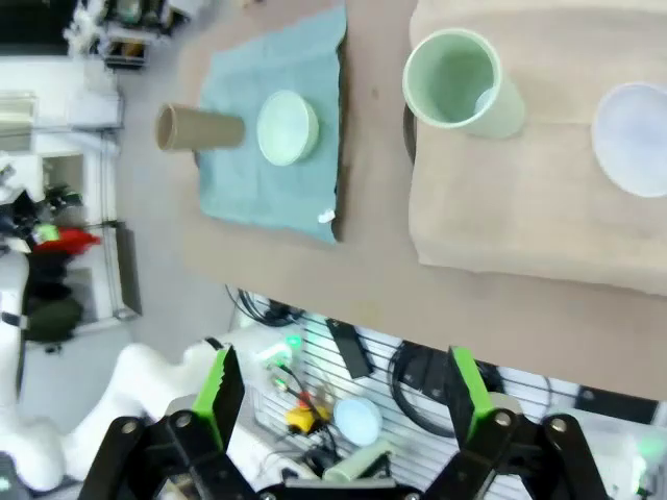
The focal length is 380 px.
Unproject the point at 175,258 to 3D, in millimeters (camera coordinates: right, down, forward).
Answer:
(-1283, 8, 2785)

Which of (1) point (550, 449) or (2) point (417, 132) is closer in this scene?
(1) point (550, 449)

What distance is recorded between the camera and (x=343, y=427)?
794 mm

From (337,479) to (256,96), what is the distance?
0.777m

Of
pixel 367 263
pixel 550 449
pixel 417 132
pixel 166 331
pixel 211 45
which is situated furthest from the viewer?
pixel 166 331

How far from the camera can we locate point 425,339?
525mm

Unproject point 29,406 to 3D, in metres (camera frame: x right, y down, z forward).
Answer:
(-3.226, 1.553, 2.769)

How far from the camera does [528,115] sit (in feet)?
1.244

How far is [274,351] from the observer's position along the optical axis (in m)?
0.898

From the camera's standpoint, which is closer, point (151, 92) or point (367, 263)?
point (367, 263)

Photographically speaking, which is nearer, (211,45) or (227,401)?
(227,401)

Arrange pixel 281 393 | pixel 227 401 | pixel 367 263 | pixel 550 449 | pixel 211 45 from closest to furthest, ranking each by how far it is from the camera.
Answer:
pixel 550 449
pixel 227 401
pixel 367 263
pixel 211 45
pixel 281 393

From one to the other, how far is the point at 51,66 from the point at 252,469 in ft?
12.544

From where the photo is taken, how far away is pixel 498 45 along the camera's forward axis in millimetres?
376

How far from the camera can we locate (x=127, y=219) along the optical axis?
11.022 feet

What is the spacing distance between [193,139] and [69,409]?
13.529 ft

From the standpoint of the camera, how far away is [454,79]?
1.156ft

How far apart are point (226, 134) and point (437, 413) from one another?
67.9 centimetres

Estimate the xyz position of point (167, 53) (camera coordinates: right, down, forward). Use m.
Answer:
(-1.371, -1.629, 2.500)

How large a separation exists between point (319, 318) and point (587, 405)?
58.5cm

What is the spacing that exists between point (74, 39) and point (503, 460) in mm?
3453

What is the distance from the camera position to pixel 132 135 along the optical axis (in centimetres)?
305.6

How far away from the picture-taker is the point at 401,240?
1.724 ft
